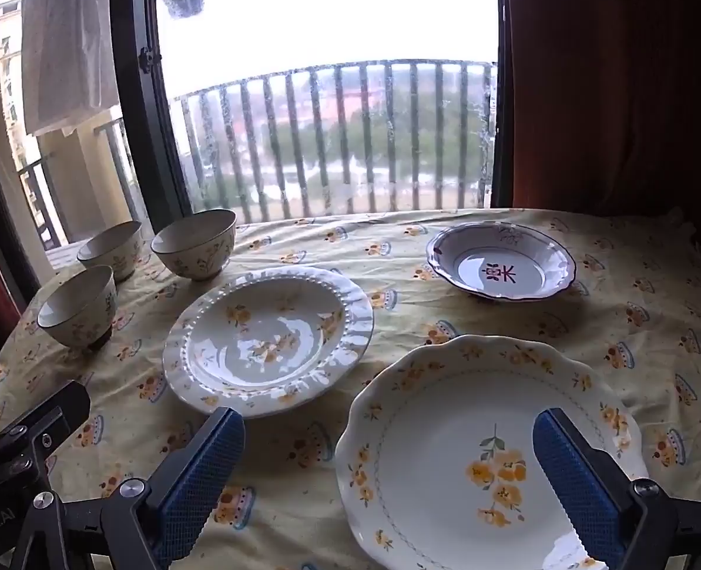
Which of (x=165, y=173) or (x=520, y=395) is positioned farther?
(x=165, y=173)

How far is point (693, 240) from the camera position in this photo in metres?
0.43

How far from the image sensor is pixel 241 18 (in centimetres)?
57.5

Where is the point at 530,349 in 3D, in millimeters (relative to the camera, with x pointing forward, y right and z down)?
(267, 147, 52)

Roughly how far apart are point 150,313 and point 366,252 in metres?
0.31

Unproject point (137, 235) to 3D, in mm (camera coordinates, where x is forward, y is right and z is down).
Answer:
(503, -342, -82)

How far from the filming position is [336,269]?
46.2cm

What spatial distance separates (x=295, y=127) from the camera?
71.3 centimetres

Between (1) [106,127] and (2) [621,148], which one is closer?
(2) [621,148]

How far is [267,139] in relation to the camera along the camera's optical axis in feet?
2.40

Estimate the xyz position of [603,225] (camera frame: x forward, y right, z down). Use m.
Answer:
(0.494, 0.419, -0.109)

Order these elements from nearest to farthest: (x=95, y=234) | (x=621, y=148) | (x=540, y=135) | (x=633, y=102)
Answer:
(x=633, y=102)
(x=621, y=148)
(x=540, y=135)
(x=95, y=234)

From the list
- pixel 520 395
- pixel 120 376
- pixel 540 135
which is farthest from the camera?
pixel 540 135

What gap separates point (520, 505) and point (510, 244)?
0.34 m

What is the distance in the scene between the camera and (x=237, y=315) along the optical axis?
384 millimetres

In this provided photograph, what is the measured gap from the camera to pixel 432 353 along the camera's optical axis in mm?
280

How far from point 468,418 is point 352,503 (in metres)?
0.12

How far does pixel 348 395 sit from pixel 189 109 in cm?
73.3

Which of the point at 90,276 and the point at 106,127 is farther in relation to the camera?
the point at 106,127

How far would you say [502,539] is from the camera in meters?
0.17

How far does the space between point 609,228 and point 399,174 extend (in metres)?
0.44

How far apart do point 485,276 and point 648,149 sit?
1.235ft

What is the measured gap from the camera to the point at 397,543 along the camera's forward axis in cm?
17.0
